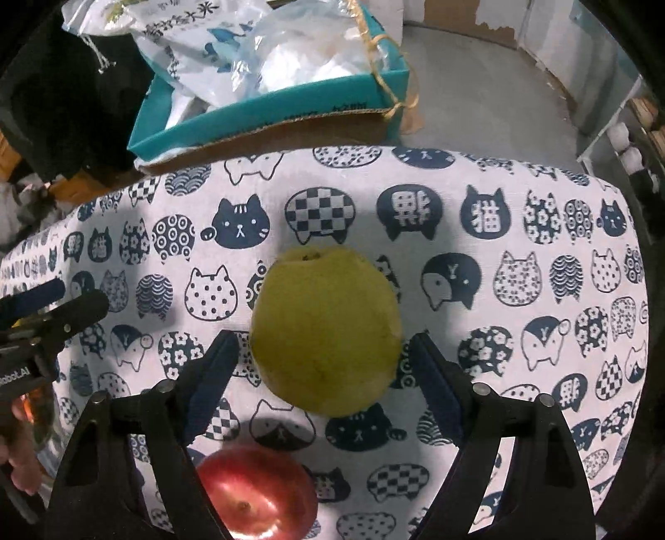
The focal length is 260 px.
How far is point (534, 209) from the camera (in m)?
0.13
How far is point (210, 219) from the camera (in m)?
0.16
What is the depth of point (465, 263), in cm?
13.8
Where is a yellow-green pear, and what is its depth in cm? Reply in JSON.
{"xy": [326, 332], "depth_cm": 8.9}
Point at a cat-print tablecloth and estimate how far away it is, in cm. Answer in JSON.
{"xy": [519, 232], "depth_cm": 13.0}
